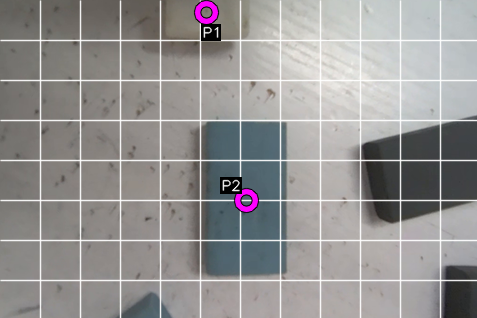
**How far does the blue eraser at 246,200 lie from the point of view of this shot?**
Roughly 9.5 cm.

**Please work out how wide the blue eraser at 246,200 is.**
Roughly 2.5 cm.

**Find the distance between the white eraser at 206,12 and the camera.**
Roughly 9.3 cm.

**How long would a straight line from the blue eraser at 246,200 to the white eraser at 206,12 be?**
Roughly 5.4 cm.

